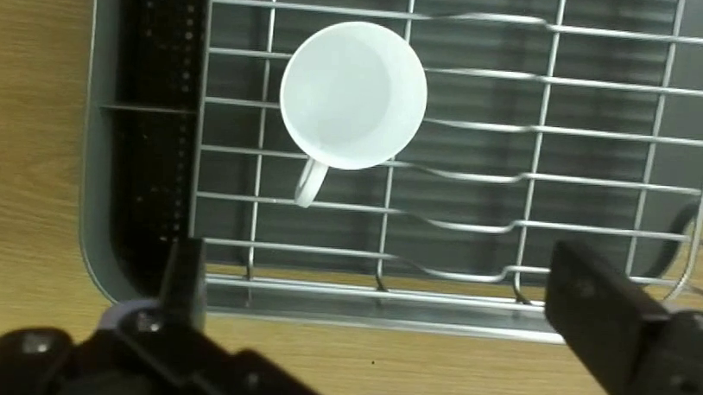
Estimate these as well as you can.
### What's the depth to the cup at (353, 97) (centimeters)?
Around 31.9 centimeters.

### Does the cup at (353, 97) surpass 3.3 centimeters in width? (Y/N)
Y.

